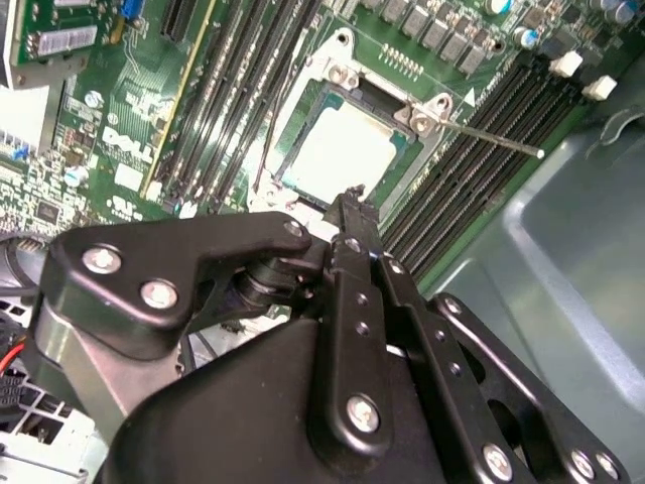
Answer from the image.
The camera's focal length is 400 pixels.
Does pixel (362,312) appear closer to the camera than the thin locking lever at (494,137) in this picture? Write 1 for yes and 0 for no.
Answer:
1
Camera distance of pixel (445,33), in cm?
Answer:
About 17.2 centimetres from the camera.
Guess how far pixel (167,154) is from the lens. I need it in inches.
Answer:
It's roughly 7.5 inches from the lens.
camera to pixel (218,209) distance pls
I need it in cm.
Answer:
It's about 21.9 centimetres away.
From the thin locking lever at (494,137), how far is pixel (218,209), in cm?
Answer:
Approximately 14.2 centimetres.
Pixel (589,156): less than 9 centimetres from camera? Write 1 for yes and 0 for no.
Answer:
0
